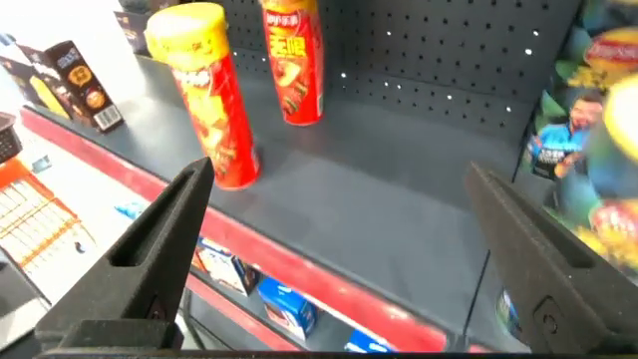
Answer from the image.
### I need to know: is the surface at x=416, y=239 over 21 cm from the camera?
yes

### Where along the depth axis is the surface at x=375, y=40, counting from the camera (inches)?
Somewhere near 20.0 in.

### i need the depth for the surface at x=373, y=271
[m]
Depth: 0.328 m.

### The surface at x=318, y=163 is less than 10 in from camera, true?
no

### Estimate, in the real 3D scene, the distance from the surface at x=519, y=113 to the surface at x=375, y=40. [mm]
That's roughly 236 mm.

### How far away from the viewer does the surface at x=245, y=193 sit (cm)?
42.5 cm, roughly.

